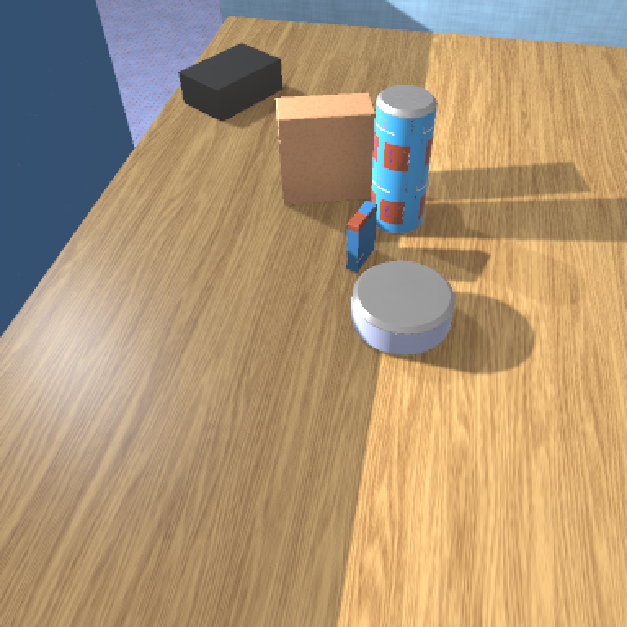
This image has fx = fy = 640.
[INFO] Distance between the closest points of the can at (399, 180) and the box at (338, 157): 16 millimetres
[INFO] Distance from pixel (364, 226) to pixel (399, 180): 56 millimetres
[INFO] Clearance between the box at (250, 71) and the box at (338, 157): 146 millimetres
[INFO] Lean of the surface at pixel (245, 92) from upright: 0°
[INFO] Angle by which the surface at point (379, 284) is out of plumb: 90°
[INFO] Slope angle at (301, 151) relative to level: 90°
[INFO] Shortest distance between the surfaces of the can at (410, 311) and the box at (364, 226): 27 millimetres
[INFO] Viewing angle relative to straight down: 43°
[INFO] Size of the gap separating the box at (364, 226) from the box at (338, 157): 73 millimetres
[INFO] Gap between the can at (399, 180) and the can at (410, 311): 70 millimetres
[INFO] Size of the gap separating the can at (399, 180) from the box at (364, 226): 24 millimetres
